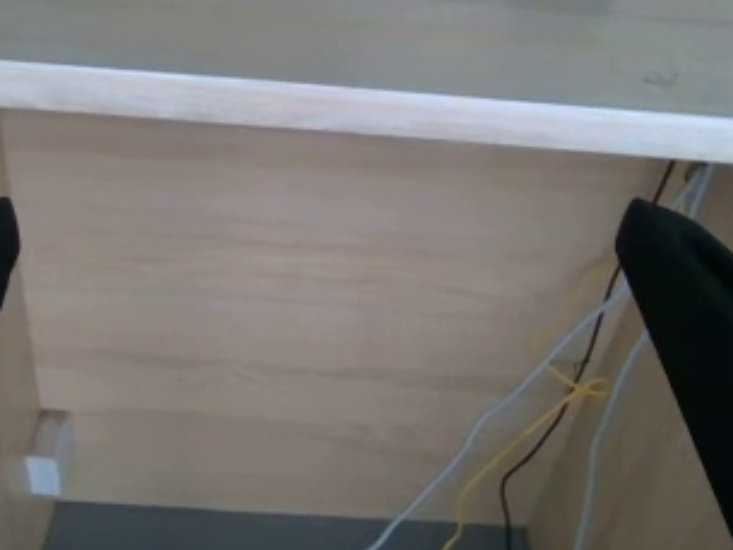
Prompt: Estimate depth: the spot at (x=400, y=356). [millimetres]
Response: 994 mm

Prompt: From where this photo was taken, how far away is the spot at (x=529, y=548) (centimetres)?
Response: 118.7 cm

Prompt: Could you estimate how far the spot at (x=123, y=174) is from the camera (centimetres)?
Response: 79.1 cm

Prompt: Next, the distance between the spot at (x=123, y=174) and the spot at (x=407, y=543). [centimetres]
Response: 69.7 cm

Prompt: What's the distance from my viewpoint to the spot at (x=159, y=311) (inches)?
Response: 35.9 in

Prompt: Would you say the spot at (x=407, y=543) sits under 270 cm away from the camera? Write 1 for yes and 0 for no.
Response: 1

